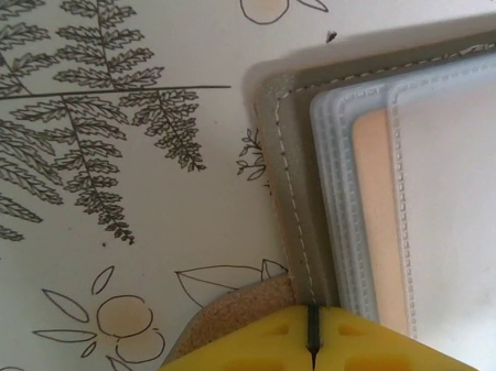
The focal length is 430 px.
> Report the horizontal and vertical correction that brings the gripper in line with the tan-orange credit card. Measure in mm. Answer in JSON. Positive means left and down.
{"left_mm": -12, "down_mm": -27}
